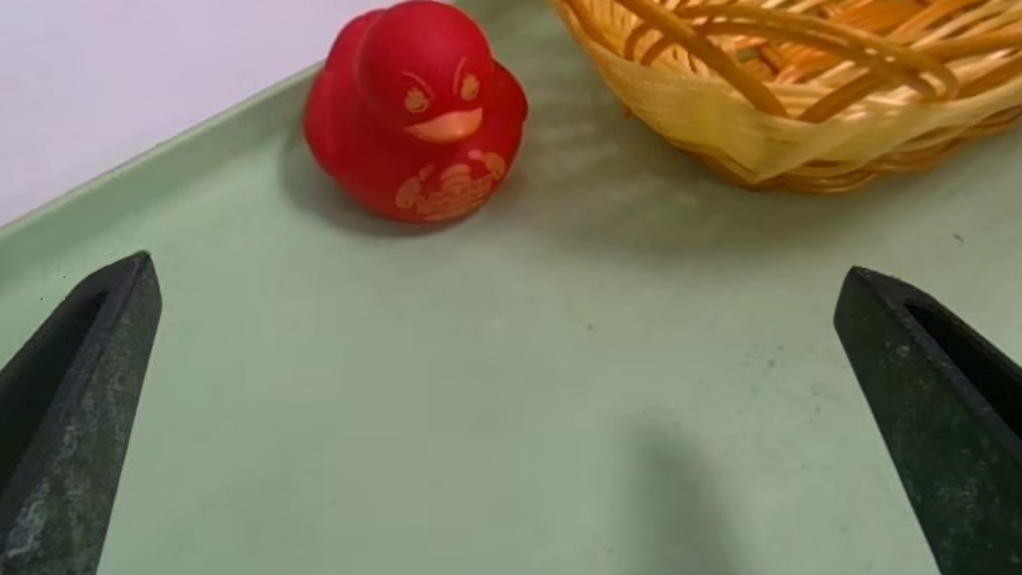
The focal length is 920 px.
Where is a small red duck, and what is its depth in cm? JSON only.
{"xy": [418, 104], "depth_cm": 17.2}
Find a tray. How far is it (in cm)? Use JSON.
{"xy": [518, 564], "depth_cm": 14.9}
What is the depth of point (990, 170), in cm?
19.6
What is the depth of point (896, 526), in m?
0.15
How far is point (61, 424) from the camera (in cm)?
8.7
